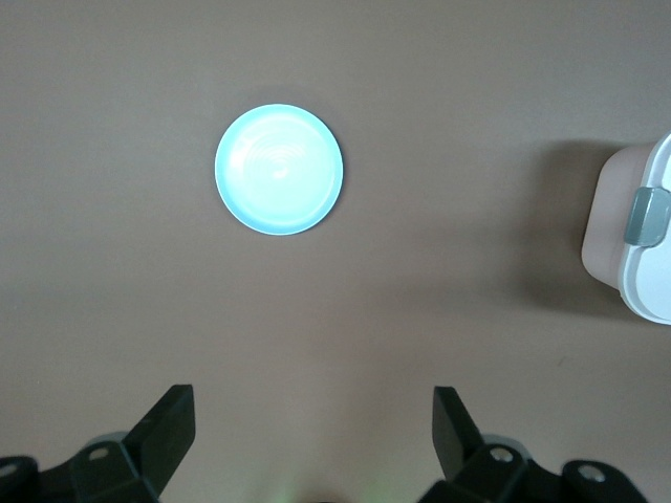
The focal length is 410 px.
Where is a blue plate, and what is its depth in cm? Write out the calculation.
Pixel: (278, 168)
Edge pixels: (278, 104), (278, 235)
Span in pixels = 235 − 104 = 131 px
Actual span ≈ 18.6 cm
Distance from the camera = focal length × actual span ÷ span in pixels = 410 × 18.6 ÷ 131 = 58.2 cm
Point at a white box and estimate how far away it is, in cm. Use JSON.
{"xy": [646, 242], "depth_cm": 45.0}
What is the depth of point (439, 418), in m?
0.140
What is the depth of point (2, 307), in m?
0.655
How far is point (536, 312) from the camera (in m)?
0.630
